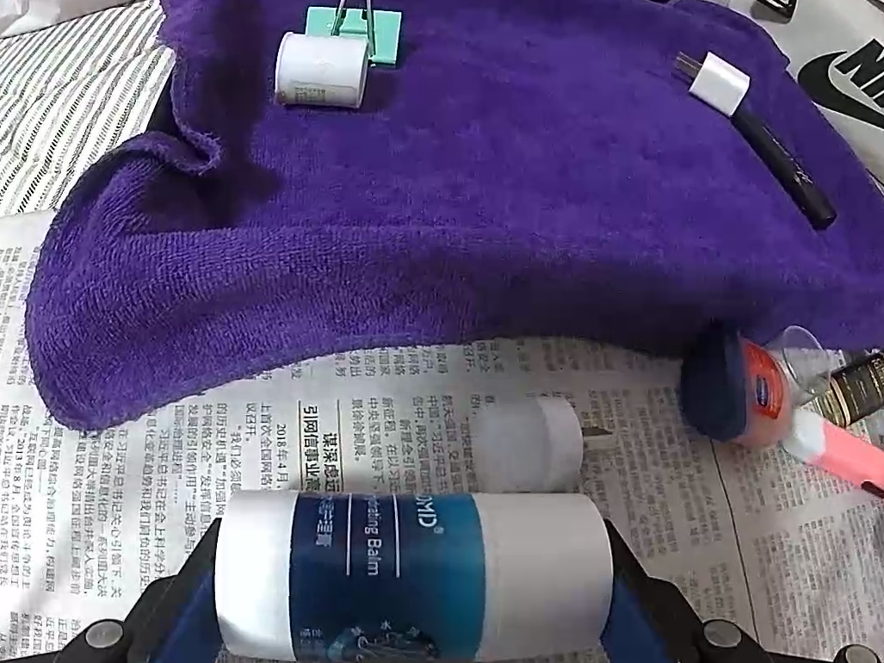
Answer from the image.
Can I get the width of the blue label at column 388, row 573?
roughly 3.4 cm
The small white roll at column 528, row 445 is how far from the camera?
roughly 12.2 cm
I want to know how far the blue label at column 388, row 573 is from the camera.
roughly 8.8 cm
